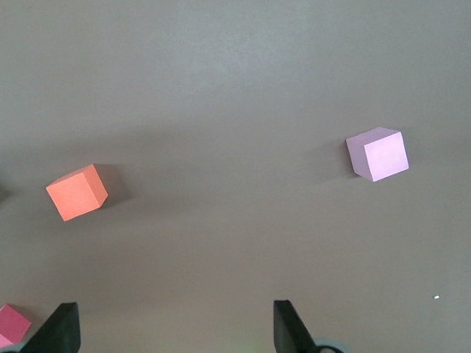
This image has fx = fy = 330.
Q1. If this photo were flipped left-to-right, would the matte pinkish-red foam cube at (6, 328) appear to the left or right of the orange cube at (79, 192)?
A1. right

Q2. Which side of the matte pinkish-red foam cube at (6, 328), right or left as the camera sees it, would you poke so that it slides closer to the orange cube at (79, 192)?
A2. left

